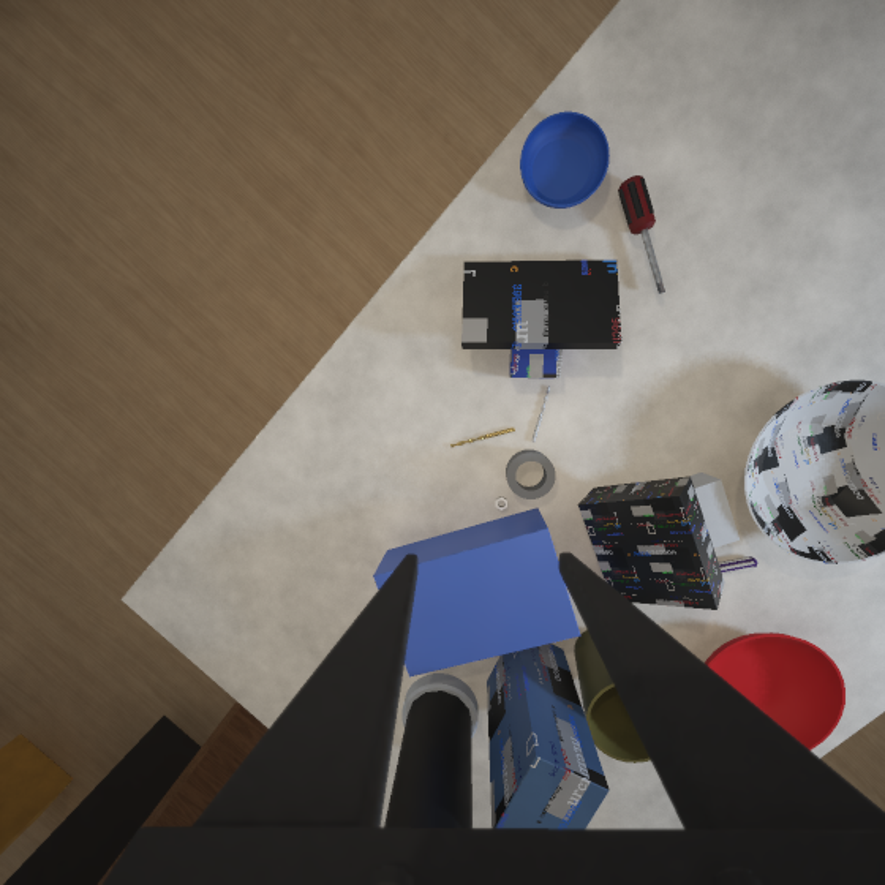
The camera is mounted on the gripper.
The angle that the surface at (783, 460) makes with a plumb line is 90°.
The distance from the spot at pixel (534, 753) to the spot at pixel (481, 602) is 0.124 m.
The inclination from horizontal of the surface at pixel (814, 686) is 43°.
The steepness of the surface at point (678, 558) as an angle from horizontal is 38°.
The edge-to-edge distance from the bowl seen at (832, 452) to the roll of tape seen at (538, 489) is 0.172 m.
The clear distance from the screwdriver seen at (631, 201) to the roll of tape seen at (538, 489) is 0.193 m.
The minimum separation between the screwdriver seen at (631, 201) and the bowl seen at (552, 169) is 0.018 m.
